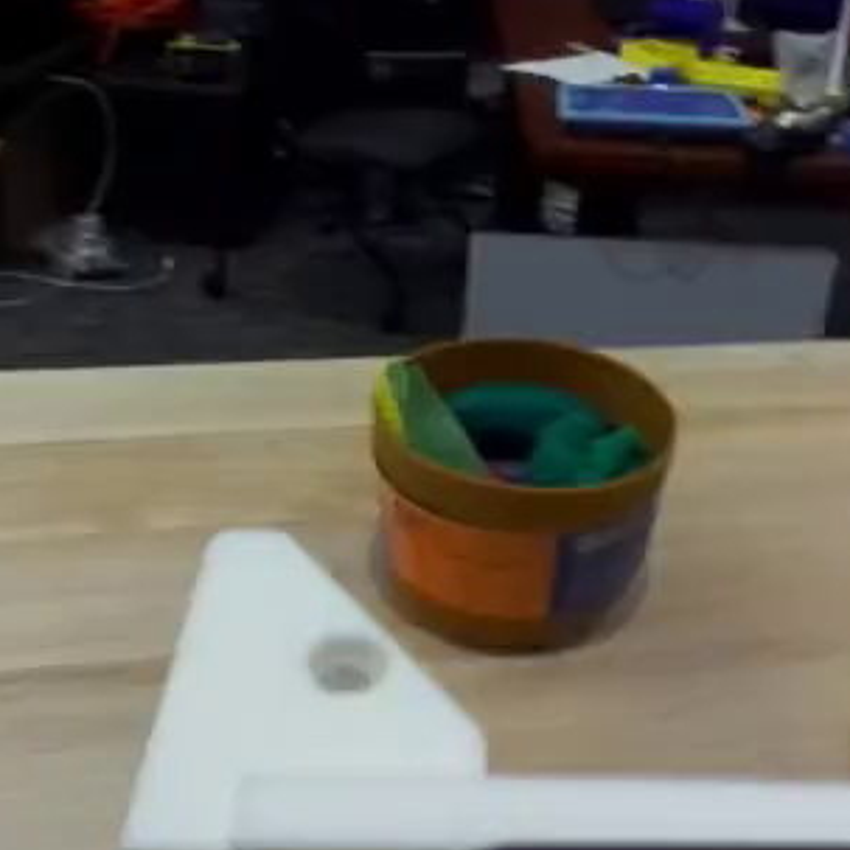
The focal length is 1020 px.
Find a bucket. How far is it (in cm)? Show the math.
Pixel: (509, 559)
Endpoints: (382, 495), (657, 495)
Span in pixels = 657 - 382 = 275 px
True span ~ 11.9 cm
Distance from the camera = focal length * true span / span in pixels = 1020 * 11.9 / 275 = 44.1 cm
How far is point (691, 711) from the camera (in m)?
0.443
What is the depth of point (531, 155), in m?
1.592
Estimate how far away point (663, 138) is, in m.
1.612
